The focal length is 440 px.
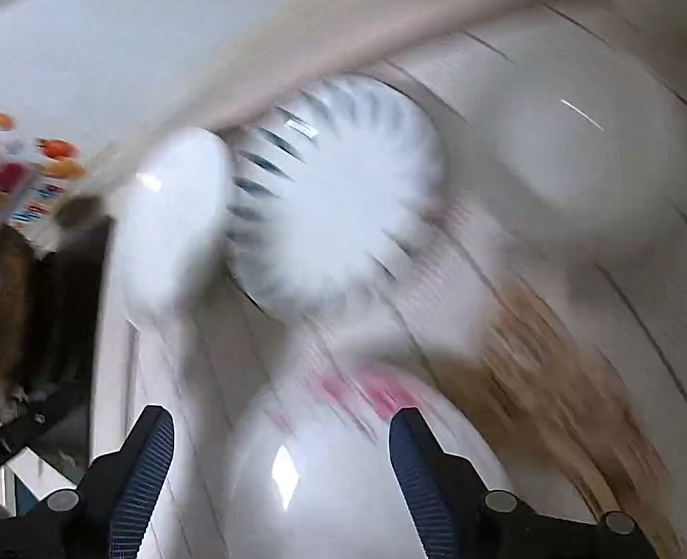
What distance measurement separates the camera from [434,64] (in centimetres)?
28.8

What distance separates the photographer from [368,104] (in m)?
0.31

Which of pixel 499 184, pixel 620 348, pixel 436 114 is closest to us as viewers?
pixel 620 348

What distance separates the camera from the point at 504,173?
24.3 centimetres

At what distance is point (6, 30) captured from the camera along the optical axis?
26.6 cm

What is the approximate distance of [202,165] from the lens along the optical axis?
41.0 cm

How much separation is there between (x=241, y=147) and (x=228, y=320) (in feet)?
0.56

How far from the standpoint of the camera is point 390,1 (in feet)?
0.99

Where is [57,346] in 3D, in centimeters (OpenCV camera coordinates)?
(-39.5, 9.1, 50.3)

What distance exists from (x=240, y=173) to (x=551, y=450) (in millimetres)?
341

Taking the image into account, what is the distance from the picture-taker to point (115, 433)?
438 mm

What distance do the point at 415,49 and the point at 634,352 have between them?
0.846 feet

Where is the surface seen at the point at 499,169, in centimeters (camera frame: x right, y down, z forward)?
(9.5, -6.7, 24.6)

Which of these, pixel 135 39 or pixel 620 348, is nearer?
pixel 620 348

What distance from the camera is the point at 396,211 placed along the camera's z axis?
283mm

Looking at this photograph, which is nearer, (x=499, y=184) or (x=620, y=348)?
(x=620, y=348)

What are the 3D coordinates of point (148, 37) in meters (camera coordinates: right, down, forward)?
(-0.172, -0.232, 0.331)

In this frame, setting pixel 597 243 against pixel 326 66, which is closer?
pixel 597 243

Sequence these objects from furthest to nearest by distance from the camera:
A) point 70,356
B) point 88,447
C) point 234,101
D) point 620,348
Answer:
1. point 70,356
2. point 88,447
3. point 234,101
4. point 620,348

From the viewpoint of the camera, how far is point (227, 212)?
1.277 ft

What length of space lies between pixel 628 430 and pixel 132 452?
21.4 centimetres

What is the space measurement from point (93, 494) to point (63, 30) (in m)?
0.41

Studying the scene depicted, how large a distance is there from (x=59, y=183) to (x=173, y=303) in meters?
0.38
